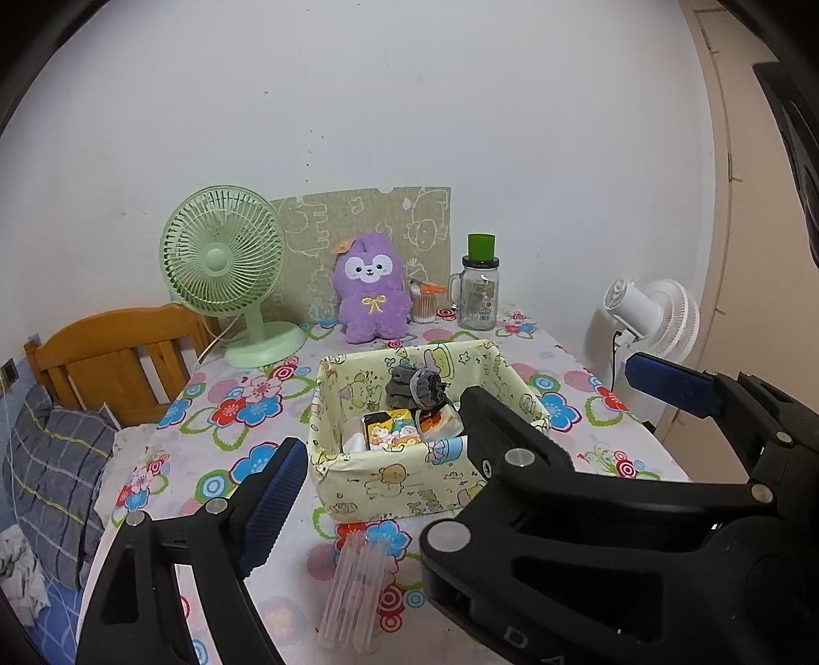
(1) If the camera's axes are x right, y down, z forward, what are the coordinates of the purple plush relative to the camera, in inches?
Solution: (-3.2, -5.5, 22.3)
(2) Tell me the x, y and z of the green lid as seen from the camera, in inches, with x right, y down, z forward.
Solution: (4.8, -8.2, 21.4)
